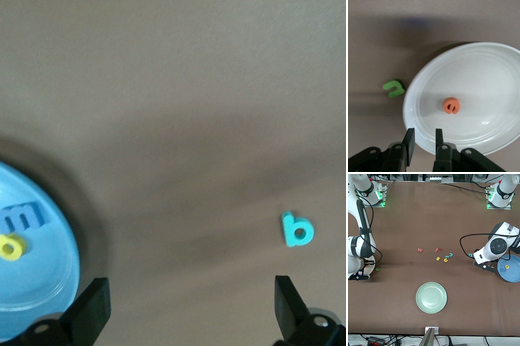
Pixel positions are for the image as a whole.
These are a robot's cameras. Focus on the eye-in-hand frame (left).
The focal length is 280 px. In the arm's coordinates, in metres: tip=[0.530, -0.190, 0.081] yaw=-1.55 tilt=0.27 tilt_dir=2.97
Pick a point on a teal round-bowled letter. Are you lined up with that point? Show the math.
Teal round-bowled letter: pixel (297, 231)
Where the gripper would land: (204, 213)
Error right in the image ≈ 0.082 m
Error up in the image ≈ -0.019 m
Image right, in the arm's axes = (cos(yaw), sin(yaw)) = (cos(-1.55), sin(-1.55)) = (0.021, -1.000)
Image up, in the arm's axes = (-sin(yaw), cos(yaw)) = (1.000, 0.021)
Move = error right * image right + error up * image up = 0.082 * (0.021, -1.000) + (-0.019) * (1.000, 0.021) = (-0.017, -0.082) m
New position = tip + move = (0.530, -0.190) + (-0.017, -0.082) = (0.513, -0.272) m
Length of the move = sqrt((-0.017)^2 + (-0.082)^2) = 0.084 m
Lined up (within 0.02 m)? 0.084 >= 0.02, so no
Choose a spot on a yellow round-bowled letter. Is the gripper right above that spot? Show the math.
Yellow round-bowled letter: pixel (8, 246)
Where the gripper would land: (204, 213)
Error right in the image ≈ -0.183 m
Error up in the image ≈ -0.032 m
Image right, in the arm's axes = (cos(yaw), sin(yaw)) = (cos(-1.55), sin(-1.55)) = (0.021, -1.000)
Image up, in the arm's axes = (-sin(yaw), cos(yaw)) = (1.000, 0.021)
Move = error right * image right + error up * image up = -0.183 * (0.021, -1.000) + (-0.032) * (1.000, 0.021) = (-0.036, 0.182) m
New position = tip + move = (0.530, -0.190) + (-0.036, 0.182) = (0.494, -0.008) m
Length of the move = sqrt((-0.036)^2 + 0.182^2) = 0.186 m
Lined up (within 0.02 m)? 0.186 >= 0.02, so no
